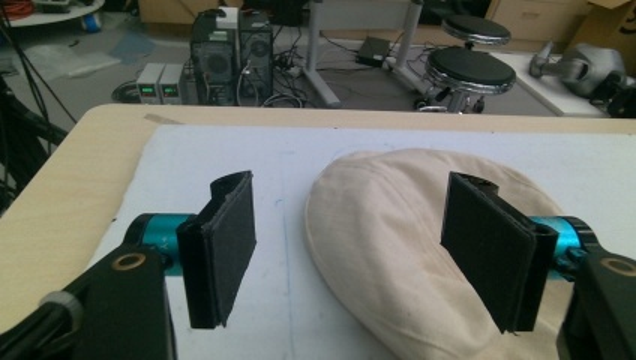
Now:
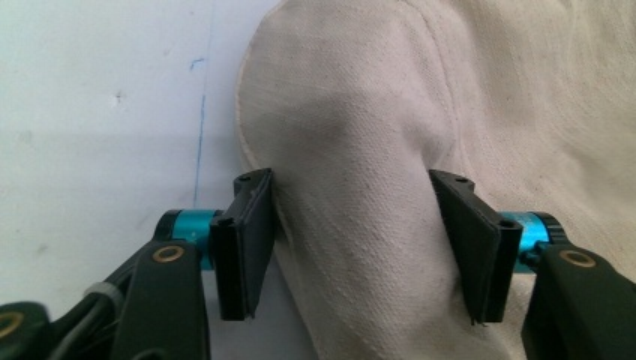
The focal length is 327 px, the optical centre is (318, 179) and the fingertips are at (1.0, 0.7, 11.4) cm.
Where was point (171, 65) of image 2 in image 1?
[265, 204]
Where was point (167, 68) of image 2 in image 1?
[263, 205]
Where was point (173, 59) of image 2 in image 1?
[266, 201]
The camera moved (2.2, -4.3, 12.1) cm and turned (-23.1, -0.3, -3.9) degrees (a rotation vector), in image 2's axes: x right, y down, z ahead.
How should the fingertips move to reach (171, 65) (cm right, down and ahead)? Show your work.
Same point in image 1: (265, 204)
Lens distortion: small
Corrected for the turn = (265, 204) rotated by (23.1, 0.3, 3.9) degrees = (267, 64)
Parallax in x = 267 − 171 = 96 px
Pixels from centre = 267 − 318 = -51 px
Depth = (focal length × move right − pixels from centre × move ahead) ÷ parallax = (327 × 2.2 − (-51) × 12.1) ÷ 96 = (719.4 − (-617.1)) ÷ 96 = 1336.5 ÷ 96 = 13.9 cm
Right of the camera = (x − centre x) × depth ÷ focal length = (171 − 318) × 13.9 ÷ 327 = -6.2 cm
Down from the camera = (y − centre y) × depth ÷ focal length = (65 − 179) × 13.9 ÷ 327 = -4.8 cm
From the fingertips = (right, down, depth) − fingertips = (-6.2, -4.8, 13.9) − (1.0, 0.7, 11.4) = (-7.2, -5.5, 2.5) cm
Would closing now pinch that exact spot? no
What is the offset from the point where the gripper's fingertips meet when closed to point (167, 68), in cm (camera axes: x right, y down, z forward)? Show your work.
Same point in image 1: (263, 205)
Lens distortion: small
Corrected for the turn = (263, 205) rotated by (23.1, 0.3, 3.9) degrees = (265, 65)
Parallax in x = 265 − 167 = 98 px
Pixels from centre = 265 − 318 = -53 px
Depth = (focal length × move right − pixels from centre × move ahead) ÷ parallax = (327 × 2.2 − (-53) × 12.1) ÷ 98 = (719.4 − (-641.3)) ÷ 98 = 1360.7 ÷ 98 = 13.9 cm
Right of the camera = (x − centre x) × depth ÷ focal length = (167 − 318) × 13.9 ÷ 327 = -6.4 cm
Down from the camera = (y − centre y) × depth ÷ focal length = (68 − 179) × 13.9 ÷ 327 = -4.7 cm
From the fingertips = (right, down, depth) − fingertips = (-6.4, -4.7, 13.9) − (1.0, 0.7, 11.4) = (-7.4, -5.4, 2.5) cm
Would closing now pinch that exact spot? no
